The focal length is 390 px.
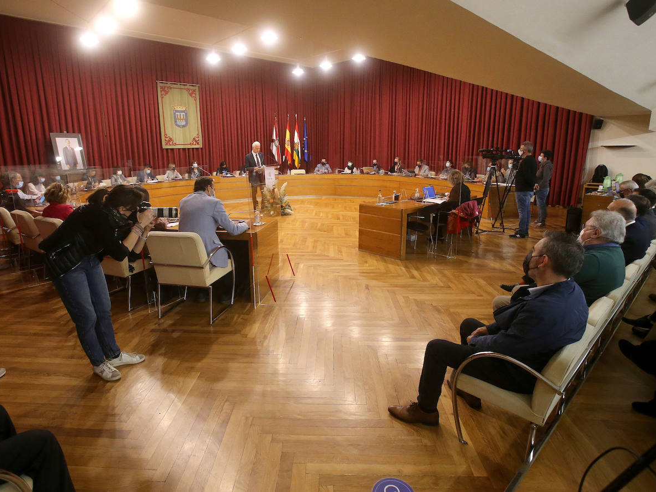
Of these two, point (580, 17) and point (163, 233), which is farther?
point (580, 17)

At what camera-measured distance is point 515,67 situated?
4.41m

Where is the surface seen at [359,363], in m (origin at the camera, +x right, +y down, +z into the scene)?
(0.22, 0.83, 2.72)

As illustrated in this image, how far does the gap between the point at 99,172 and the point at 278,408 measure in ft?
24.7

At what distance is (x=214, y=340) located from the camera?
9.94ft

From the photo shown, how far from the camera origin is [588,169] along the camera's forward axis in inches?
326

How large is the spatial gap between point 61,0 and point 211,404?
7.62 meters

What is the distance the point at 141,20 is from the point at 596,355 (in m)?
9.50

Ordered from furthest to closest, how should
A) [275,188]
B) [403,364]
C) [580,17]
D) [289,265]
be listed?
[275,188] > [289,265] > [580,17] > [403,364]

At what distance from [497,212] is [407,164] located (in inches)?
177

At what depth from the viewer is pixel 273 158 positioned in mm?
12324

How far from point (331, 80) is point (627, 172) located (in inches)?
341

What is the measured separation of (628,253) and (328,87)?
11.4 metres

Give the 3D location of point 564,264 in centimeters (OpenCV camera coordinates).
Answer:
(107, 8, 180)

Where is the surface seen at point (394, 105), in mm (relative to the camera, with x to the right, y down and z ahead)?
(1970, -4217, 11653)

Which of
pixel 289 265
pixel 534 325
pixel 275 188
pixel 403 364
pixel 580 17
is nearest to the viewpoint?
pixel 534 325

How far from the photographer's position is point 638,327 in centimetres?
317

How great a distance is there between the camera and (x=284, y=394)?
2.38m

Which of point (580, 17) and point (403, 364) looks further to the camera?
point (580, 17)

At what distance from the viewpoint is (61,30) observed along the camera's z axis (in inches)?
307

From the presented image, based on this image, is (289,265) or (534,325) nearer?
(534,325)

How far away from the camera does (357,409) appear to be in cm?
225

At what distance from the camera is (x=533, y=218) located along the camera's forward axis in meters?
7.92
